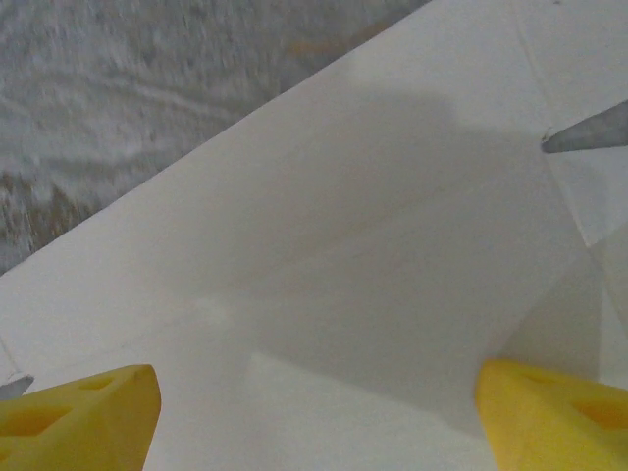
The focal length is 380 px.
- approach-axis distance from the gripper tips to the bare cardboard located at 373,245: 20 mm.
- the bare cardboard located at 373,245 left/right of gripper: Right.
